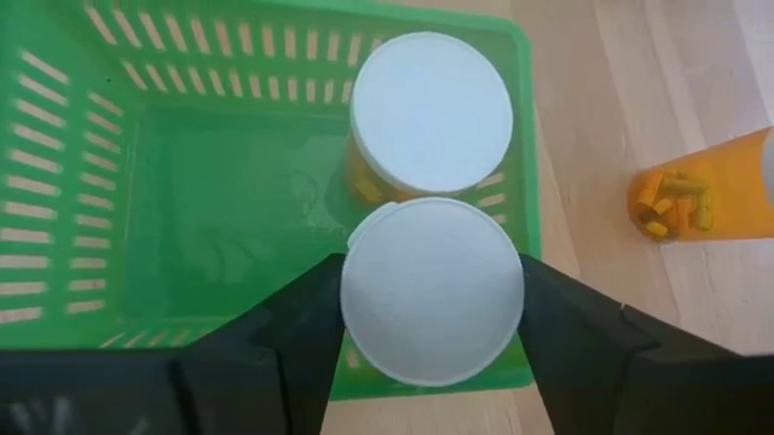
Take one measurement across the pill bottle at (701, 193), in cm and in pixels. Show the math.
Physical size: about 3.9 cm
Edges: (700, 151), (703, 239)
Size in pixels = sqrt((703 - 700)^2 + (239 - 151)^2) = 88 px
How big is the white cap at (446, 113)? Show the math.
Physical size: about 4.4 cm
Edges: (351, 113), (512, 113)
Size in pixels = 512 - 351 = 161 px
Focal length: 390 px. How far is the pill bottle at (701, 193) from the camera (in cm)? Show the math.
Depth = focal length * physical size / size in pixels = 390 * 3.9 / 88 = 17.3 cm
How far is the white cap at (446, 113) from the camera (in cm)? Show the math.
Depth = focal length * physical size / size in pixels = 390 * 4.4 / 161 = 10.7 cm
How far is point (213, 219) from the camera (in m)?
0.15
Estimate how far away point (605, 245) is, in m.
0.19
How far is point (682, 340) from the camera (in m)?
0.06
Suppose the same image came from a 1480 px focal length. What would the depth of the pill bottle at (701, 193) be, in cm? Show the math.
Depth = focal length * physical size / size in pixels = 1480 * 3.9 / 88 = 65.6 cm
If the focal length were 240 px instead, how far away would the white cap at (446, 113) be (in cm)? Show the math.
Depth = focal length * physical size / size in pixels = 240 * 4.4 / 161 = 6.6 cm
